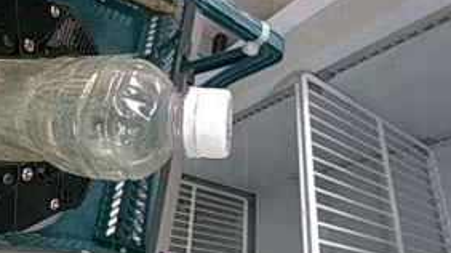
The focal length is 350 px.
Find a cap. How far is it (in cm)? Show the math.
Position in the image: (208, 124)
Edges: (205, 156), (208, 88)
Apparent size = sqrt((208 - 205)^2 + (156 - 88)^2) = 68 px
Actual size: about 2.8 cm
Depth = focal length * actual size / apparent size = 350 * 2.8 / 68 = 14.4 cm
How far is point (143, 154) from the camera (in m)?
0.140
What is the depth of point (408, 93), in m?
0.453
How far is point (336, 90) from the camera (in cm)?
44.5
